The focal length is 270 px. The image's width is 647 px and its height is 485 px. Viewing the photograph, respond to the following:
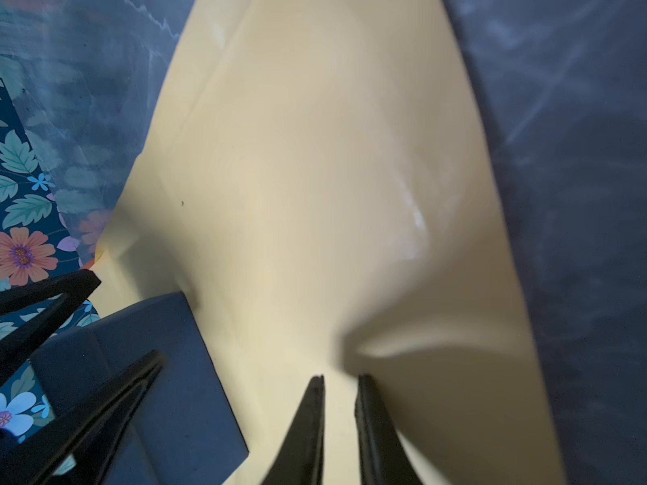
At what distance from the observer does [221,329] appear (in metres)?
0.168

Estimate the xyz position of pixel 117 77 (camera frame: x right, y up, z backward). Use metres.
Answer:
(-0.116, 0.088, -0.159)

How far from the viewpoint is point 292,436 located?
6.8cm

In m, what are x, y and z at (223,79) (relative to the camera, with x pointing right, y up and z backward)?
(-0.033, 0.052, -0.092)

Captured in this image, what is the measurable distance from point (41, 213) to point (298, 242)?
2.476 feet

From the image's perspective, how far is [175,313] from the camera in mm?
196

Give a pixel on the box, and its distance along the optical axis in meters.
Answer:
(178, 378), 0.190 meters

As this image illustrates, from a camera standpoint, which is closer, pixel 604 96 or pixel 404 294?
pixel 604 96

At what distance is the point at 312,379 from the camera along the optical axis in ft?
0.298

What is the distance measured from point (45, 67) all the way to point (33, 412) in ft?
2.050

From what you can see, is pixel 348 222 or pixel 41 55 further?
pixel 41 55

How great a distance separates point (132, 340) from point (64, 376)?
31 millimetres

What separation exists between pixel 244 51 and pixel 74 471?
0.203 metres

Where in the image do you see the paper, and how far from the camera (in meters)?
(312,189), 0.081 meters

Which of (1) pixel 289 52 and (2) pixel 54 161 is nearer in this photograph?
(1) pixel 289 52

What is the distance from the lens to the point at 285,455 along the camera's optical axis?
0.205 feet

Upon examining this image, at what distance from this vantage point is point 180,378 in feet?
0.627

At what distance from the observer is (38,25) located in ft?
0.770

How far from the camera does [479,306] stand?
0.059 meters
